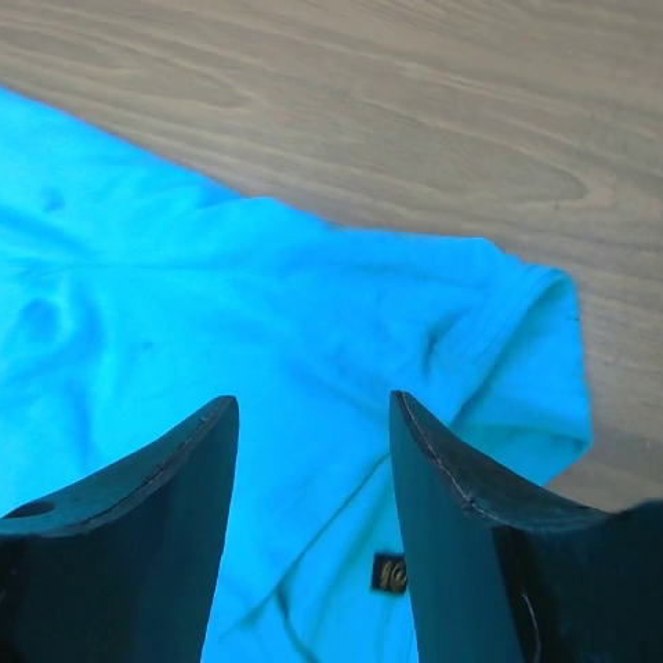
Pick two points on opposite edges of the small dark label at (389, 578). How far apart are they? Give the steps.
Physical size ≈ 1.7 cm
Opposite edges: (389, 554), (389, 593)
Size in the image = 593 − 554 = 39 px
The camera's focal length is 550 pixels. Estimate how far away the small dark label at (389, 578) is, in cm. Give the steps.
Distance from the camera = focal length × physical size ÷ size in the image = 550 × 1.7 ÷ 39 = 24.0 cm
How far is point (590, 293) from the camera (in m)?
0.21
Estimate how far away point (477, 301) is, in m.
0.21
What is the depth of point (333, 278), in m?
0.22
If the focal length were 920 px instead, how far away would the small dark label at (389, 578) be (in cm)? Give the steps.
Distance from the camera = focal length × physical size ÷ size in the image = 920 × 1.7 ÷ 39 = 40.1 cm
